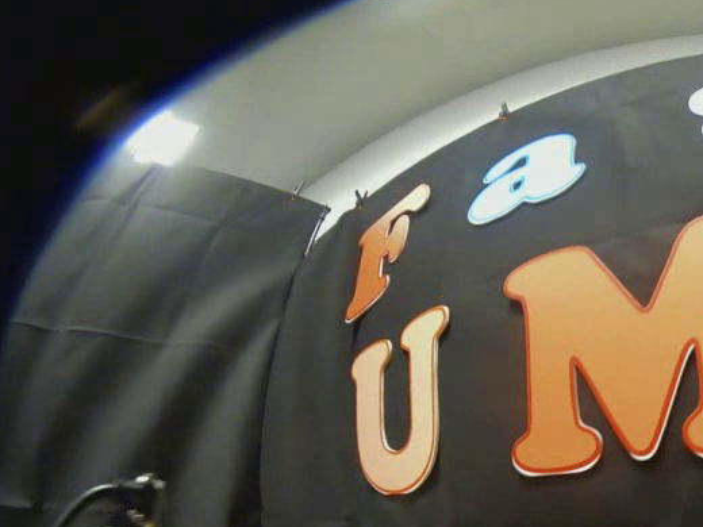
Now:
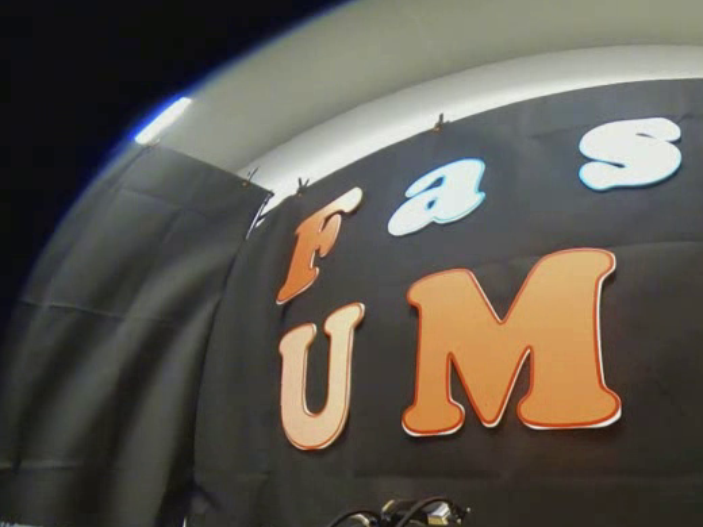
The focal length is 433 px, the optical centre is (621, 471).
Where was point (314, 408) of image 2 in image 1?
[395, 443]
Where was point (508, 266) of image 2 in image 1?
[640, 239]
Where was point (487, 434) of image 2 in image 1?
[638, 470]
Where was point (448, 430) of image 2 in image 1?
[579, 466]
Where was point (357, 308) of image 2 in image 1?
[439, 313]
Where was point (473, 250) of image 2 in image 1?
[585, 227]
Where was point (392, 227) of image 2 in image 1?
[473, 217]
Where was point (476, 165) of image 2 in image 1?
[564, 139]
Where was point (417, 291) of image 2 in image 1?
[516, 281]
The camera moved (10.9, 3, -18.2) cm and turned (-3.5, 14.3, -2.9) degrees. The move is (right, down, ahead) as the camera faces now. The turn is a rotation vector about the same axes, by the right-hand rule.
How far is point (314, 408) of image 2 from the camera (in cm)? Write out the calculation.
In image 1: (395, 443)
Lens distortion: too large to triangulate
Estimated depth ≈ 69.8 cm
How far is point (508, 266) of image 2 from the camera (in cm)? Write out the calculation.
In image 1: (640, 239)
Lens distortion: too large to triangulate
Estimated depth ≈ 60.4 cm
